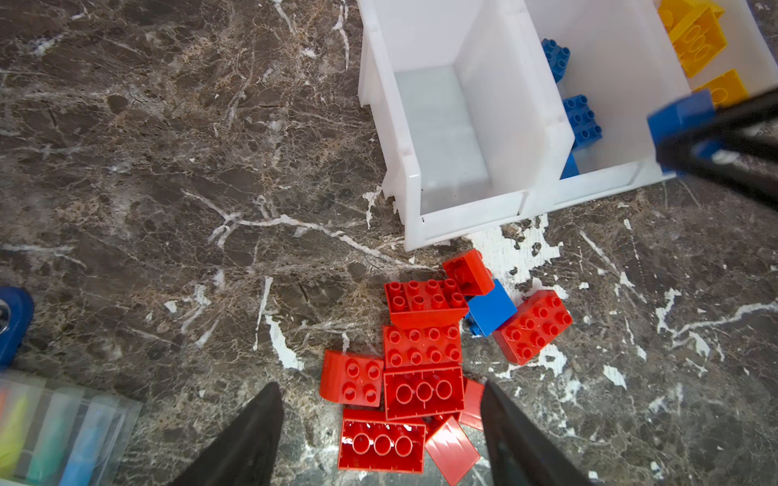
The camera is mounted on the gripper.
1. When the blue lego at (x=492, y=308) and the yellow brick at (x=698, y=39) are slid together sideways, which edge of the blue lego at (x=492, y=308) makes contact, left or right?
Right
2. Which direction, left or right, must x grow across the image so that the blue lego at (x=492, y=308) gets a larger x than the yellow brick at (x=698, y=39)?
Left
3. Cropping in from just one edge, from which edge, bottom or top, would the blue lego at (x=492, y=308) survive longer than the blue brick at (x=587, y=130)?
Top
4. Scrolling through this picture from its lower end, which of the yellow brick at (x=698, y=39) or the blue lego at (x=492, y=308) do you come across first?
The blue lego
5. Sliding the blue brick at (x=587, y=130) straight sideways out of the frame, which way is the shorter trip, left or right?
Right
